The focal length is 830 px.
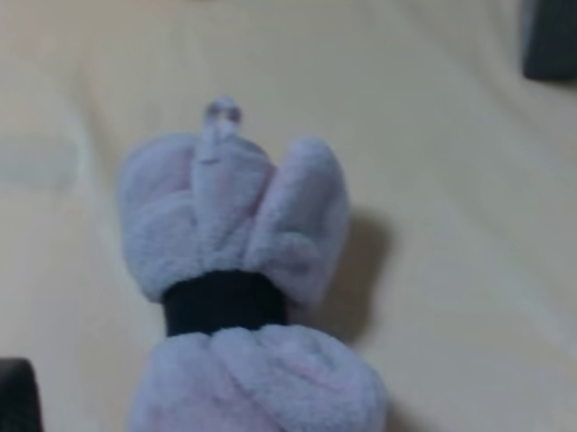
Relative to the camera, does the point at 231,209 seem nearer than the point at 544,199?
Yes

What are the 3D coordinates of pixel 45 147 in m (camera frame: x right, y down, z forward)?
(-0.135, -0.038, 0.477)

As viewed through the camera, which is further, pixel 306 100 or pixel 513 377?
pixel 306 100

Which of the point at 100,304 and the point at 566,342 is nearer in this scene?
the point at 566,342

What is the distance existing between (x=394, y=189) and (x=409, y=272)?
0.05m

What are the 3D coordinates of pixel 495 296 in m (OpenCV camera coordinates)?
(0.102, 0.040, 0.410)

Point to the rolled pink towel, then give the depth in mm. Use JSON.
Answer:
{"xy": [241, 329], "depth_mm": 344}

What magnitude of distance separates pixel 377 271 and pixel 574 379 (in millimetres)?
107

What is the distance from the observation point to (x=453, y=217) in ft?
1.41

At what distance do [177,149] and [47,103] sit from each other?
14.6 cm

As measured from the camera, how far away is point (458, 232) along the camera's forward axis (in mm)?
426

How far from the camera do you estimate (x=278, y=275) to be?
0.37m

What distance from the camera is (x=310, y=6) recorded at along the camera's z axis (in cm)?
49.9

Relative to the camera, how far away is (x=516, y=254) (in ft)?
1.37

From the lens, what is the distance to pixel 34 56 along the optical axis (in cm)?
50.6

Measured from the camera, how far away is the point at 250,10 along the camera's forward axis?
504mm

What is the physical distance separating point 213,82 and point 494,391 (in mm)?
231

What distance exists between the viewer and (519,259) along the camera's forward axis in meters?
0.42
